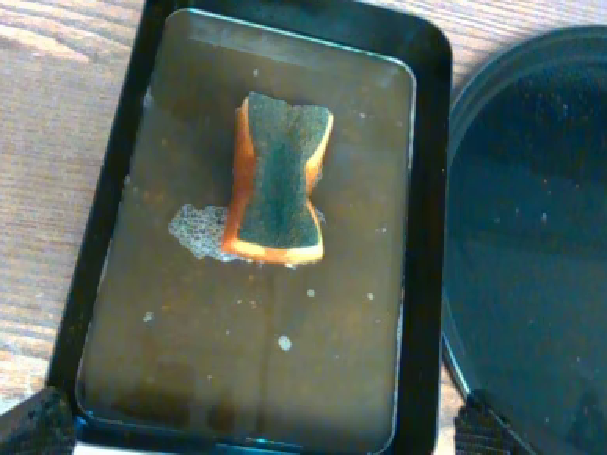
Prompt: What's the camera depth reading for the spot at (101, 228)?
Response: About 25.5 cm.

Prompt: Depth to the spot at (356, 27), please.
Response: Around 33.3 cm.

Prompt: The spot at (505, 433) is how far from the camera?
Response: That's 8.0 cm.

